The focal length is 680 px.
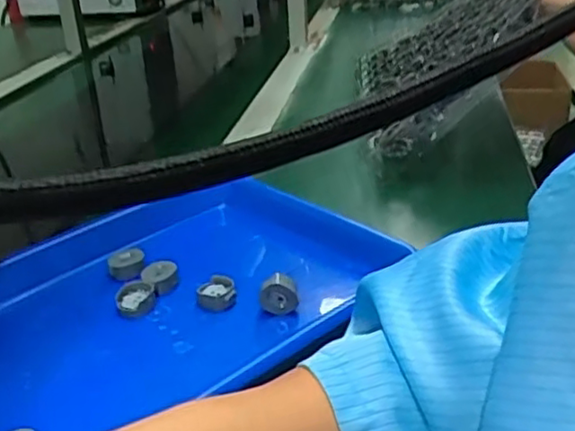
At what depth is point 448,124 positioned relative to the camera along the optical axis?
25.07 inches

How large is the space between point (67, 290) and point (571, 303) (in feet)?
1.284

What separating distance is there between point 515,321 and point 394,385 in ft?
0.193

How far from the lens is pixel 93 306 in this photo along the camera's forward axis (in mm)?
504

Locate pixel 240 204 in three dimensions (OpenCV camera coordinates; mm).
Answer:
(-45, -11, 641)

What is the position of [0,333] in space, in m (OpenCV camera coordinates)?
(-0.203, 0.083, 0.482)

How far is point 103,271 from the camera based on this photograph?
1.781 ft

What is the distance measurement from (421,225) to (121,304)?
1.019 ft

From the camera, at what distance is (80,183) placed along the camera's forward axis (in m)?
1.573

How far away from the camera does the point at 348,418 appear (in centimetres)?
26.9

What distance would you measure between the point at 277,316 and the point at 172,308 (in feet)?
0.255

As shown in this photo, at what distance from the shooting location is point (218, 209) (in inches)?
25.13

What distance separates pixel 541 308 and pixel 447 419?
6.2 cm

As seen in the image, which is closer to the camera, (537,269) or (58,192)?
(537,269)

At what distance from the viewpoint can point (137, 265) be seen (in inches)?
21.40

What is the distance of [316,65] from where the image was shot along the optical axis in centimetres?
103.0

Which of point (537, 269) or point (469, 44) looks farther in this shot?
point (469, 44)

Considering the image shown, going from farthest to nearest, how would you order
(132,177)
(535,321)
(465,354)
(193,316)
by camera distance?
1. (132,177)
2. (193,316)
3. (465,354)
4. (535,321)

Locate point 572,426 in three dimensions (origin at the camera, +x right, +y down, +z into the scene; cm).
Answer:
(10.1, 7.5, 23.6)

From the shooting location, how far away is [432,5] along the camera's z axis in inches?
55.75

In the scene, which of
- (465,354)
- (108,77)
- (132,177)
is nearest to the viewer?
(465,354)

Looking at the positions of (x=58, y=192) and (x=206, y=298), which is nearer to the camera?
(x=206, y=298)

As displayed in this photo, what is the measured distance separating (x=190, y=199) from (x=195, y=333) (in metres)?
0.211
